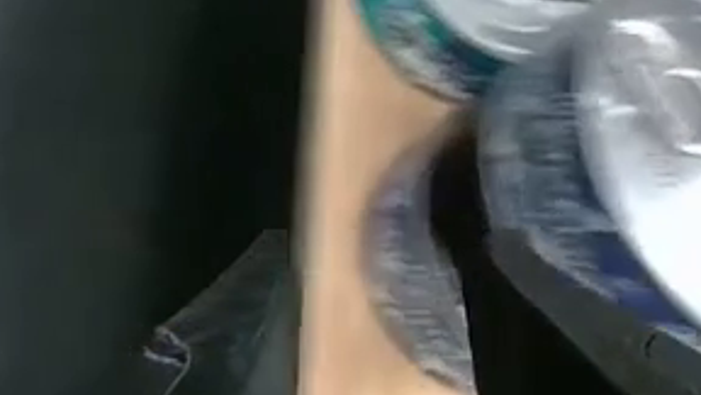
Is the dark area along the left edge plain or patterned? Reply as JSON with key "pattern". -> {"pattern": "plain"}
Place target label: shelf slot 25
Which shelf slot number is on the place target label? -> The place target is shelf slot 25.
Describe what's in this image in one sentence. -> A blurry close-up of round metal-topped cans on a light wooden surface, with dark gripper fingers reaching in from the bottom and a dark area on the left.
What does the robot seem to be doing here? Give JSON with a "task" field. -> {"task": "handling cans on a wooden surface, probably picking up or placing one"}
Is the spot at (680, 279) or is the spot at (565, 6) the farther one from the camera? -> The spot at (565, 6)
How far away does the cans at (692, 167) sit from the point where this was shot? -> 161 mm
